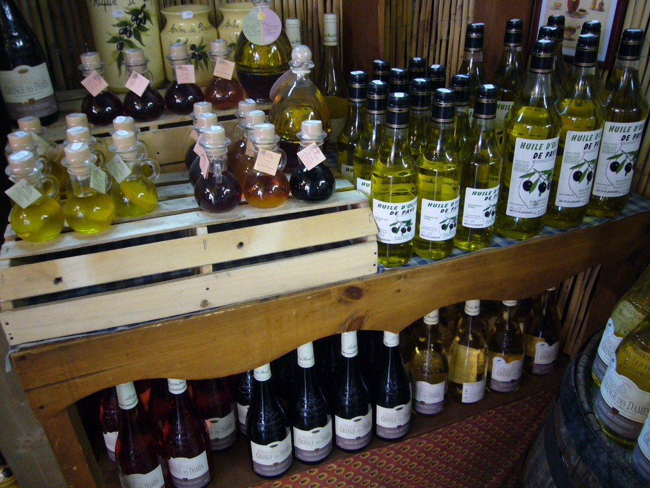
Tell me how far it is between the bottle with white label near x=530, y=150 and the spot at x=409, y=269. (in mm) Roughly is fine. Digits only.
258
Tell me how far it is between the glass jug with cork stopper near x=32, y=199 and the bottle label near x=531, y=177. (in mm) Roughly is fine. Digits only.
727
Tell me how far it is between the spot at x=529, y=155 and the spot at x=205, y=241. (in mm) Roughly is fine. Digits only.
506
distance from camera to the bottle with white label near x=530, y=150? (in mm) Roughly is fine. Digits only.
1155
Distance of the bottle label near x=531, y=177 from the lens? (in mm) Roughly is fine. Digits only.
1171
Looking at this photo, what's the depth of the glass jug with cork stopper near x=32, y=199? (in mm) Roughly is fine. Digits only.
1012
please estimate depth for the spot at x=409, y=269
(in mm) Roughly is fine. Digits only.
1149
